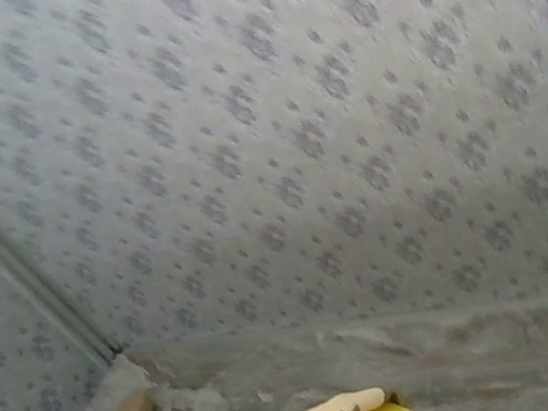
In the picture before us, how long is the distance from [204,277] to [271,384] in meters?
0.19

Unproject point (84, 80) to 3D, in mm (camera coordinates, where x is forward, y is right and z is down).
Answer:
(686, -216, -144)

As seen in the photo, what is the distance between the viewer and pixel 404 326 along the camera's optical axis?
0.76 metres

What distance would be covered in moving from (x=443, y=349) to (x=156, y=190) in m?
0.43

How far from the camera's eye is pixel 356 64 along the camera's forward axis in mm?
575

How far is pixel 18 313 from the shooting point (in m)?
0.94

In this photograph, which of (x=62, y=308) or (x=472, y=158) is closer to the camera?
(x=472, y=158)

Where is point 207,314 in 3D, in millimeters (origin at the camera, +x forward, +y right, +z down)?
(921, -104, 175)

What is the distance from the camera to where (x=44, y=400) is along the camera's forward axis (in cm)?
94.3

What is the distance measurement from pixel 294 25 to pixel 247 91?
3.86 inches

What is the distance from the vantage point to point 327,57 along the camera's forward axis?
1.901ft

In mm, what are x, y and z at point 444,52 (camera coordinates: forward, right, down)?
(539, 167, -150)

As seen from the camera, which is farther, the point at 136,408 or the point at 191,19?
the point at 136,408

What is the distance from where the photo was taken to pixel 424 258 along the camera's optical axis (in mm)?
720

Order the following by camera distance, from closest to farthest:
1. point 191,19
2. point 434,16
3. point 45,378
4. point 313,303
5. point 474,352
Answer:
point 434,16 < point 191,19 < point 474,352 < point 313,303 < point 45,378

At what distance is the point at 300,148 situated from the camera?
663 millimetres

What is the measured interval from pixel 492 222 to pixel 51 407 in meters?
0.75

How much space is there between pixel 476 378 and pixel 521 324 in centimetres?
9.2

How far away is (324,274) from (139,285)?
0.31 metres

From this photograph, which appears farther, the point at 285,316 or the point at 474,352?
the point at 285,316

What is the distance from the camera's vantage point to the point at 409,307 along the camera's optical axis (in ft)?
2.56

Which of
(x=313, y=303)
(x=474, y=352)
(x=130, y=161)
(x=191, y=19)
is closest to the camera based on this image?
(x=191, y=19)

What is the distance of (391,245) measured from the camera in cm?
72.1
